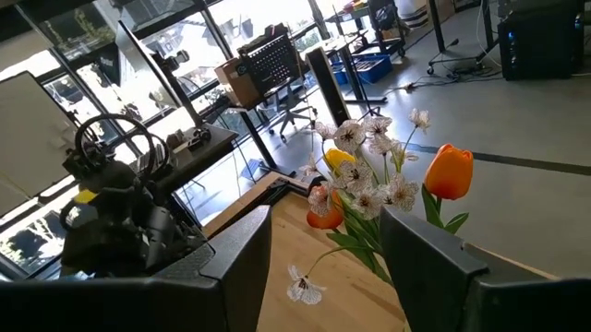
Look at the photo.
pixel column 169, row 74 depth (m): 1.23
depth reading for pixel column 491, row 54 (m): 3.01
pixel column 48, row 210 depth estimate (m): 2.81
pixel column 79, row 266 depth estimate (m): 0.31
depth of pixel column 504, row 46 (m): 2.42
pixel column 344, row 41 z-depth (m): 2.99
